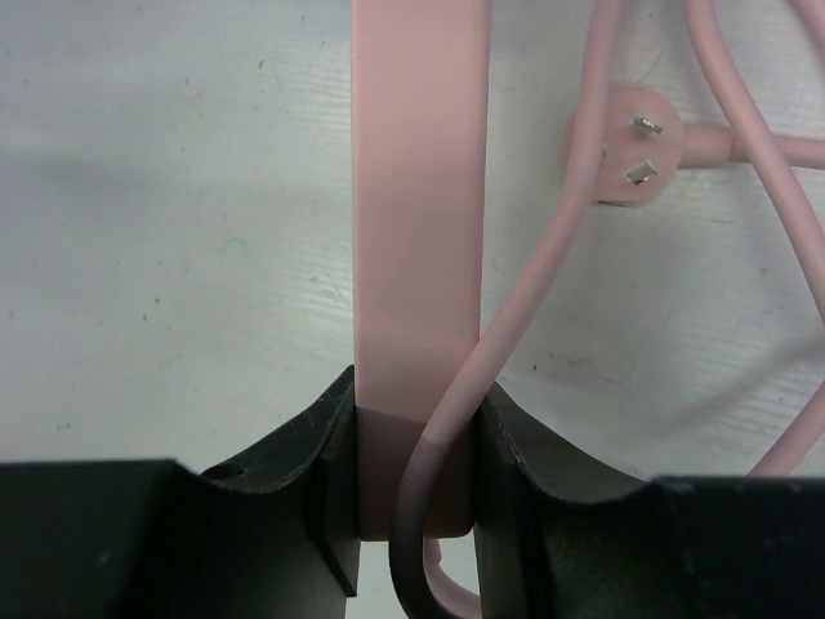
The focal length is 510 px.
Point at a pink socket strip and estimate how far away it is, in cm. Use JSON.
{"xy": [419, 50], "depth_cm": 9.6}
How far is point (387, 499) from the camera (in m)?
0.113
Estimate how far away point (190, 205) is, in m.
0.249
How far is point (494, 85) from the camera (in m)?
0.183
